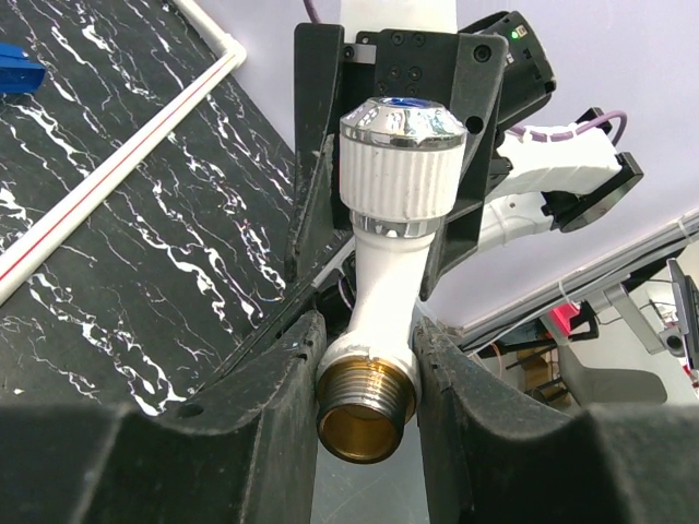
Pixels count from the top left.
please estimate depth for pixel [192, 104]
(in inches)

about 27.1 in

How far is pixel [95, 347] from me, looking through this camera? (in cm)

about 41.7 cm

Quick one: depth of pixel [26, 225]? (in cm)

about 42.9 cm

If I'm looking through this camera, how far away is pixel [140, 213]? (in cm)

about 53.0 cm

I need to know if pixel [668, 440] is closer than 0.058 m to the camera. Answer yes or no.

yes

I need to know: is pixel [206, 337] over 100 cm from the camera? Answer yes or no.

no

